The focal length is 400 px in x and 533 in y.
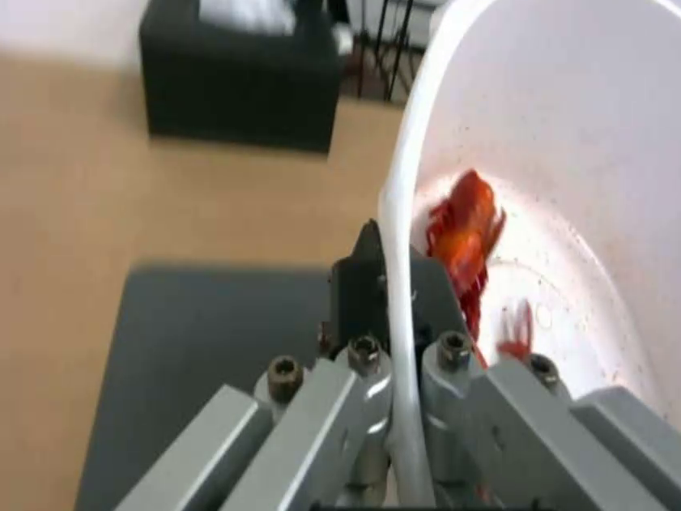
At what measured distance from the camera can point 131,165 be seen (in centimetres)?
42.2

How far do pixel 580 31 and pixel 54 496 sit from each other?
0.349 m

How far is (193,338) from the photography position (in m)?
0.315

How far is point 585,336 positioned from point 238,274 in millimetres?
274

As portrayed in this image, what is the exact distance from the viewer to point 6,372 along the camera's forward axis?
274 mm

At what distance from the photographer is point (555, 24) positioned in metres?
0.178

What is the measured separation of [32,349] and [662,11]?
1.352 feet

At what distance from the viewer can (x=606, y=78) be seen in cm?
19.5

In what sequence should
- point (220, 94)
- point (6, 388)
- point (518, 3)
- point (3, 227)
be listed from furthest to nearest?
point (220, 94) → point (3, 227) → point (6, 388) → point (518, 3)

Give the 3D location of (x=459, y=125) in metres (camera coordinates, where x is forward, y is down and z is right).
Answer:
(0.196, -0.049, 0.060)

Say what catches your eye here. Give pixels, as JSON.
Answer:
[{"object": "red scraps", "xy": [464, 242]}]

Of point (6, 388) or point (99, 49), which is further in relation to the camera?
point (99, 49)

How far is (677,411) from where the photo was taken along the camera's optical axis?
20.6cm

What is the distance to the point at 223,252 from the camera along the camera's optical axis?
1.232 ft

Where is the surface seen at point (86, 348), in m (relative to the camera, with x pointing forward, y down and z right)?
(0.295, 0.053, -0.191)

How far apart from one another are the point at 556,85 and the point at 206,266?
0.965 ft

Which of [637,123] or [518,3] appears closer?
[518,3]

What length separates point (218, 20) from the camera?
0.442m
